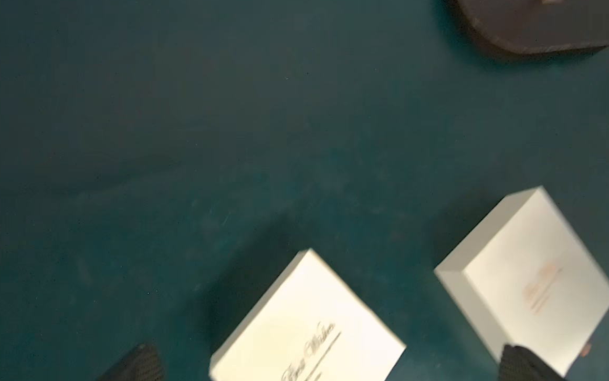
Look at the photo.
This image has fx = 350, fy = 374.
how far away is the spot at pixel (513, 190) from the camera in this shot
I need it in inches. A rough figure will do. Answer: 11 in
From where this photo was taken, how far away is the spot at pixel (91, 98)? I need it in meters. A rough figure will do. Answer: 0.23 m
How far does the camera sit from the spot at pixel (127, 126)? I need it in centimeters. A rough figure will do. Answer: 24 cm
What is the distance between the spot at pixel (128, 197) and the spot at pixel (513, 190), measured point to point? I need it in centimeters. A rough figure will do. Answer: 29 cm
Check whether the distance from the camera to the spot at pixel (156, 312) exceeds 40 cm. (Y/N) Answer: N
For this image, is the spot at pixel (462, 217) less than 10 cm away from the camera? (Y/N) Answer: N
